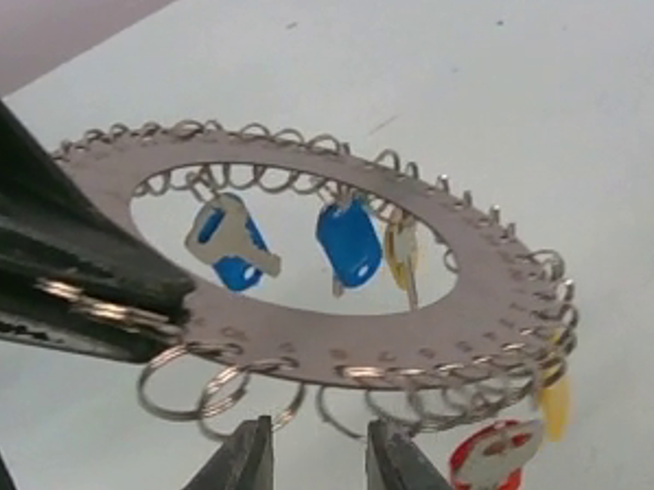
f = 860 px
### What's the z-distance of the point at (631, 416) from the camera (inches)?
16.4 inches.

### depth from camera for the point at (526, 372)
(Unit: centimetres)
18.7 centimetres.

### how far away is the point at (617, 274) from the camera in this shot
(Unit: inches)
18.6 inches.

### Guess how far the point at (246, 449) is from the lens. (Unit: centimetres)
12.5 centimetres.

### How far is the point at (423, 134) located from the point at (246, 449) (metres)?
0.464 metres.

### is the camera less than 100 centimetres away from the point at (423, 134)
Yes.

